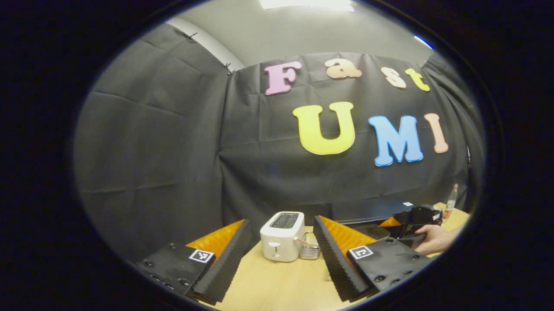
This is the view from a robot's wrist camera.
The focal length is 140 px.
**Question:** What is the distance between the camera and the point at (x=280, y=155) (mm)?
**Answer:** I'd estimate 767 millimetres.

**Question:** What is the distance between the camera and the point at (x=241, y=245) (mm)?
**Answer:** I'd estimate 101 millimetres.

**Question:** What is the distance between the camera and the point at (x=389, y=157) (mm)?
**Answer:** I'd estimate 574 millimetres.

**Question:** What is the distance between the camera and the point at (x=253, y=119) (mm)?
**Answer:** I'd estimate 892 millimetres.

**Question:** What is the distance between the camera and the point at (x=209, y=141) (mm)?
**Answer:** I'd estimate 781 millimetres.

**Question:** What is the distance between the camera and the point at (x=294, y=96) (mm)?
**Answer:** I'd estimate 843 millimetres.

